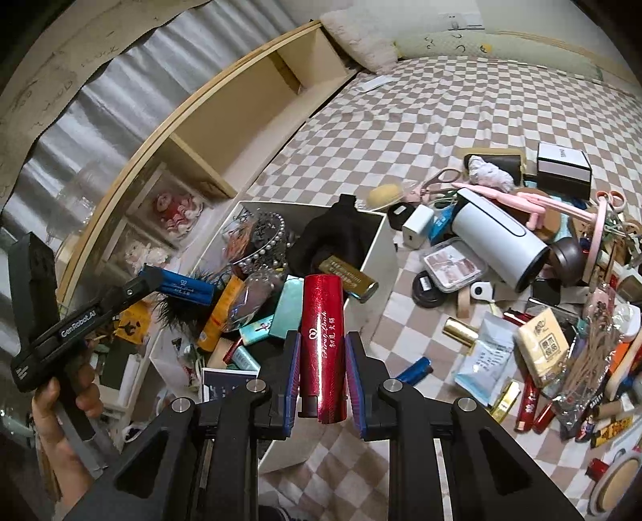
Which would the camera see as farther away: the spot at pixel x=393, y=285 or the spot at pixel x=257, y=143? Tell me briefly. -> That would be the spot at pixel x=257, y=143.
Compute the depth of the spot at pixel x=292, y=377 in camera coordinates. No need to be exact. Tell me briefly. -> About 3 inches from the camera.
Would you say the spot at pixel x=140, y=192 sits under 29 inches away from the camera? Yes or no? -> Yes.
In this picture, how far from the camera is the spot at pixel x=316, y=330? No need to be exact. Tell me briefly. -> Roughly 5 inches from the viewpoint.
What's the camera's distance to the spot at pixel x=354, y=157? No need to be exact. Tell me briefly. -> I'd estimate 20 inches.
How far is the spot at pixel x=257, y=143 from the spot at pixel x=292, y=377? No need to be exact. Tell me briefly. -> They're about 33 inches apart.
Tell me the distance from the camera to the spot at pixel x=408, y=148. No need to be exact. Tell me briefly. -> 18 inches.
